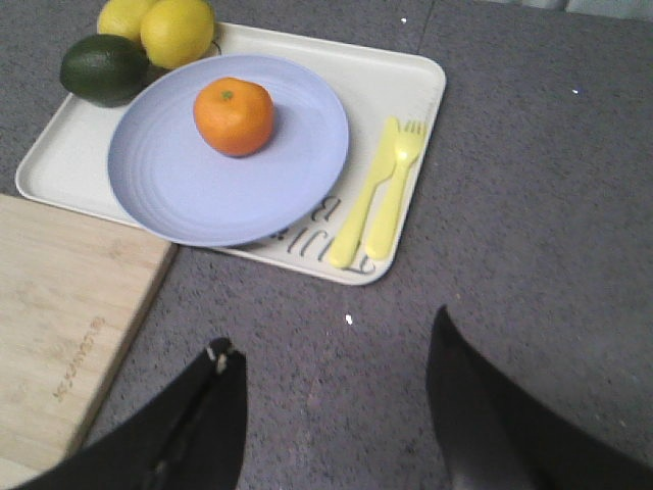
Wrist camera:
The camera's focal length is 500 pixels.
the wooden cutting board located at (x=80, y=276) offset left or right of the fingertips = 216 millimeters to the left
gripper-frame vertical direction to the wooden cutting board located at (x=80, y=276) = down
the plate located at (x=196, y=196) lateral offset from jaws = 127 millimeters to the left
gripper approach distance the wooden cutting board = 299 millimeters
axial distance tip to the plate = 362 millimeters
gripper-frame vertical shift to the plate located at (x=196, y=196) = 65 millimeters down
